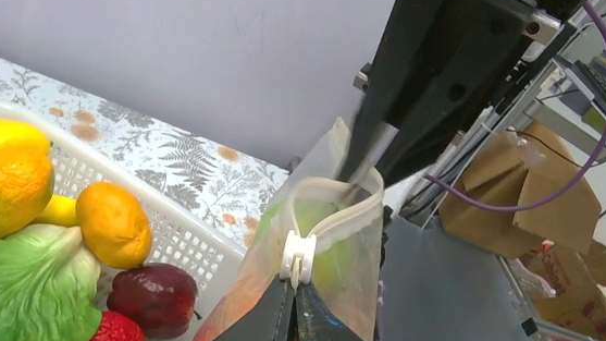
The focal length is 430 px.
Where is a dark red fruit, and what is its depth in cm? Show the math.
Location: (156, 295)
Edges: (112, 286), (192, 310)
Span in pixels = sqrt((192 - 112)^2 + (310 - 286)^2) = 84 px
Actual span ≈ 8.0 cm
Depth = focal length * actual span / span in pixels = 430 * 8.0 / 84 = 41.0 cm
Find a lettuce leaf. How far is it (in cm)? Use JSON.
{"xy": [27, 284], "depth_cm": 32.5}
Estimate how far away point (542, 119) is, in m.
0.802
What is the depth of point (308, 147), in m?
0.850
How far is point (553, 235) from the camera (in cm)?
84.0
